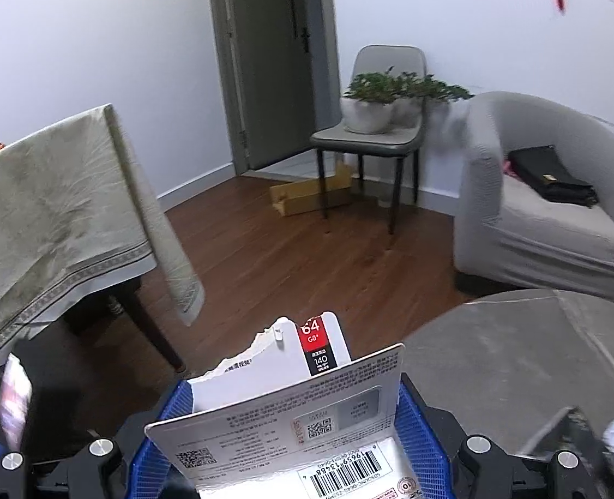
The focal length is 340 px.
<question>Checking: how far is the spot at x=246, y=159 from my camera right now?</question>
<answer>2369 millimeters</answer>
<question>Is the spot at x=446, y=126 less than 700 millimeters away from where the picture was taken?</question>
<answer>no</answer>
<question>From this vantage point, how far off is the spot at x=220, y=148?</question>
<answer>2199 millimeters</answer>
